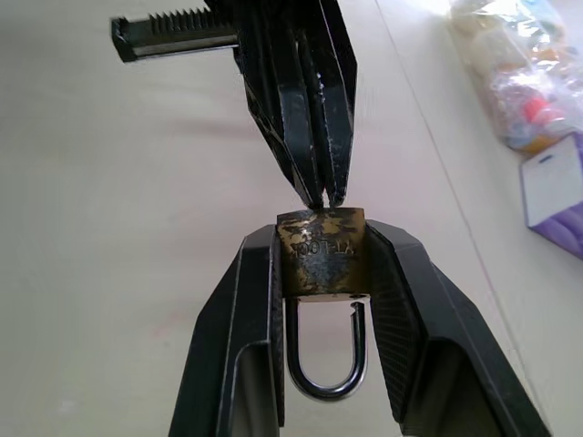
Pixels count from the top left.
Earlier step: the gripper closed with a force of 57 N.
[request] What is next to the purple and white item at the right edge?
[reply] A clear plastic bag
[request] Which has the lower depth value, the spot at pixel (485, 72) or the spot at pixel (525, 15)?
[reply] Pretty sure it's the spot at pixel (485, 72).
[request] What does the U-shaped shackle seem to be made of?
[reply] Shiny metal
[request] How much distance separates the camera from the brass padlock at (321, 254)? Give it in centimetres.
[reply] The depth is 9.0 cm.
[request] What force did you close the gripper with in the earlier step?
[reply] 57 N
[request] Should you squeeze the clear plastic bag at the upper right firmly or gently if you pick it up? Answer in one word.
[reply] Gently
